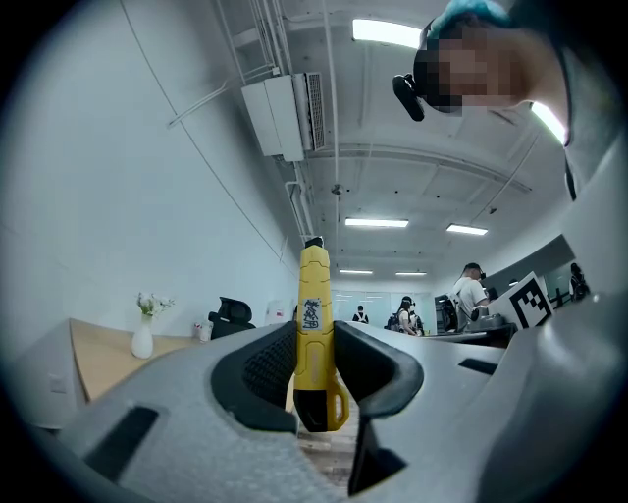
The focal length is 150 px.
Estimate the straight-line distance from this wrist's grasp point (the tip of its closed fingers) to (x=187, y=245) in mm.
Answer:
1289

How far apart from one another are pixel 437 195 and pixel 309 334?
3.955 meters

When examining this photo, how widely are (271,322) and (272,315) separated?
11.6 centimetres

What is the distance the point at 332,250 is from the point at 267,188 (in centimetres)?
390.4

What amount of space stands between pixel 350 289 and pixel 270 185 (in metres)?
4.655

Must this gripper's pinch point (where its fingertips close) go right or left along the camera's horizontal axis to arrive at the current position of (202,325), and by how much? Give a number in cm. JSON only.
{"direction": "left", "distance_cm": 86.2}

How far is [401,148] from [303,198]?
1.701 meters

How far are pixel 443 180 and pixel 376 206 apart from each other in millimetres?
1581

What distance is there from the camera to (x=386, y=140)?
69.54 inches

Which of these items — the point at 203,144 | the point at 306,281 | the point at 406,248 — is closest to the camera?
the point at 306,281

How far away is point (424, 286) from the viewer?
5.257m

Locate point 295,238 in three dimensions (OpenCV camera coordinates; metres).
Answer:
(-0.473, -0.275, 3.967)

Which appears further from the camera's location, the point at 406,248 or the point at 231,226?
the point at 406,248

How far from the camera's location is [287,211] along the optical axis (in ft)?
10.497

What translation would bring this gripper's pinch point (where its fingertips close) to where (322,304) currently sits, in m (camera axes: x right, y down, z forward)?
(-0.001, -0.010, 0.000)

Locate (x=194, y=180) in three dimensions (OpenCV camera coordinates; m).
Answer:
(-0.953, -0.549, 0.940)

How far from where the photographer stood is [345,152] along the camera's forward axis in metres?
2.076

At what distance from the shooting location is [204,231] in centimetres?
110.9

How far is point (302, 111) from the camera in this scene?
121.9 cm

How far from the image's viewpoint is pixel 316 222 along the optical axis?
3.608 meters

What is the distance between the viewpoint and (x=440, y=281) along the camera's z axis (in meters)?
4.841

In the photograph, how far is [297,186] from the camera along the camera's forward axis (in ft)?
7.317

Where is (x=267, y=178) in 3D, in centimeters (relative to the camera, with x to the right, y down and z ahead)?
(-73.5, -112.3, 218.3)

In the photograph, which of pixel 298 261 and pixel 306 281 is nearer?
pixel 306 281

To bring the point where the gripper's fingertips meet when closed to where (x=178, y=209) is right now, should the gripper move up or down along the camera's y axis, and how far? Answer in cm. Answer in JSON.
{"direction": "up", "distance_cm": 33.4}

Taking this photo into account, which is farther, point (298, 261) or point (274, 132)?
point (298, 261)

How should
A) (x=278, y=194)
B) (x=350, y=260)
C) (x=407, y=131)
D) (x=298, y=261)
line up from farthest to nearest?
(x=350, y=260) > (x=298, y=261) > (x=278, y=194) > (x=407, y=131)
